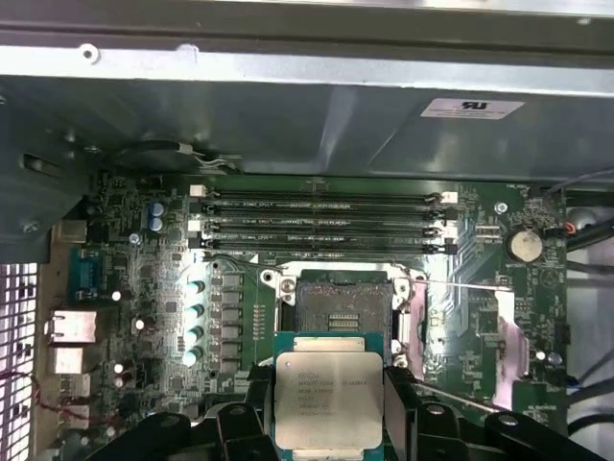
**Question:** closer to camera: the point at x=16, y=269 or the point at x=589, y=77?
**Answer:** The point at x=589, y=77

**Question:** How long would a straight line from the cpu at x=329, y=399 to the socket at x=341, y=300 be? A rough figure will do.
**Answer:** 86 millimetres

**Question:** What's the camera's distance to the cpu at x=329, y=399? A rough figure will do.
**Answer:** 152 millimetres

